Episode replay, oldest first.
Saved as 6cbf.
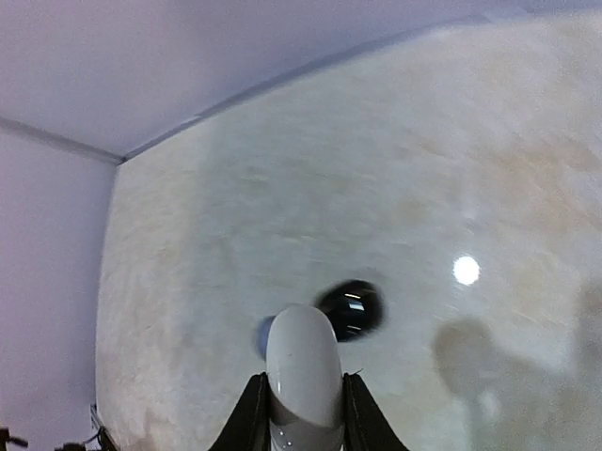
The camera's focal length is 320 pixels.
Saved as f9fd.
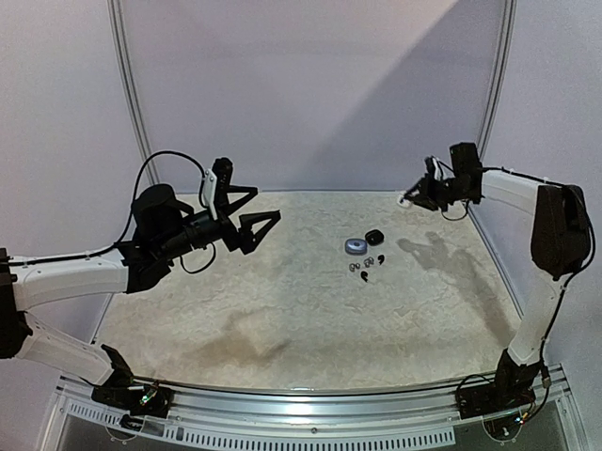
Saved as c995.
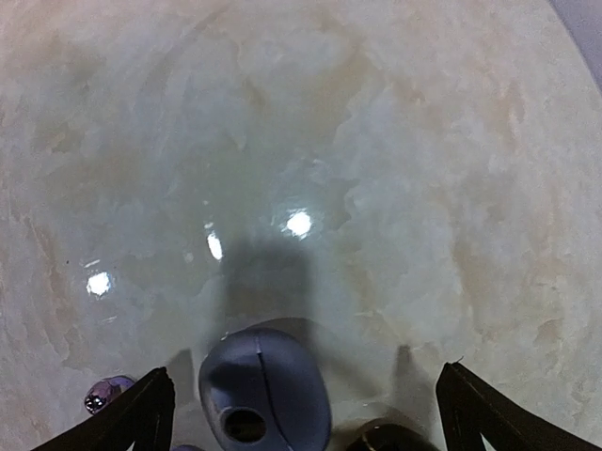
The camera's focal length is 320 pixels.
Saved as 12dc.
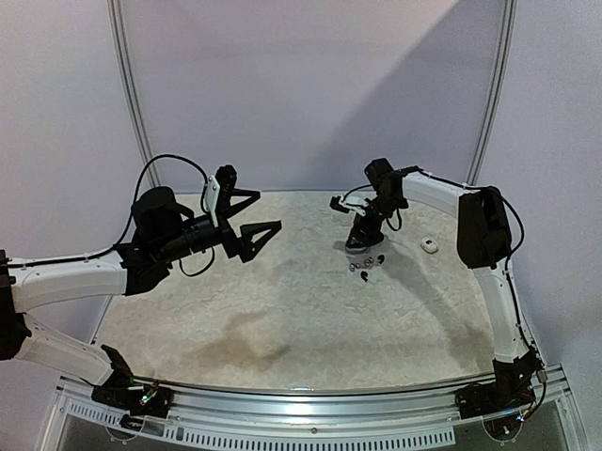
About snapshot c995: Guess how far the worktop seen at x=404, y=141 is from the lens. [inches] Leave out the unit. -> 5.5
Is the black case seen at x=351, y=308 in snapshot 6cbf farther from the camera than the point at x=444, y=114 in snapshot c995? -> yes
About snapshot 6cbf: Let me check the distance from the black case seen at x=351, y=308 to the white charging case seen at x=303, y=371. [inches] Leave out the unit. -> 6.0
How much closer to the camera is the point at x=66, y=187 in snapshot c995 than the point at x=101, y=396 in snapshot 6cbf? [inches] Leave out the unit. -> 19.8
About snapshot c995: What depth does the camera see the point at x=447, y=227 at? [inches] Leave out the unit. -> 5.4
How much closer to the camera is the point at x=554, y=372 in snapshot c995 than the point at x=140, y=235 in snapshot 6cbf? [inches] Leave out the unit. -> 17.1
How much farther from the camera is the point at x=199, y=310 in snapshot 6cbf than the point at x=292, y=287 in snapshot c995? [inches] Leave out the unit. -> 10.5
